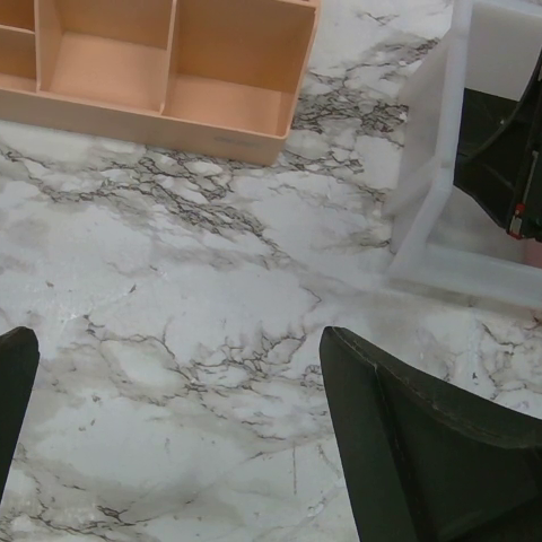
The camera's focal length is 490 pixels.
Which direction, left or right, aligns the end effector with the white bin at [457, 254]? Right
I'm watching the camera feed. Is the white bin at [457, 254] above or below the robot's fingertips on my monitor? Above
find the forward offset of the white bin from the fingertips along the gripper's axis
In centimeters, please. About 11.9 cm
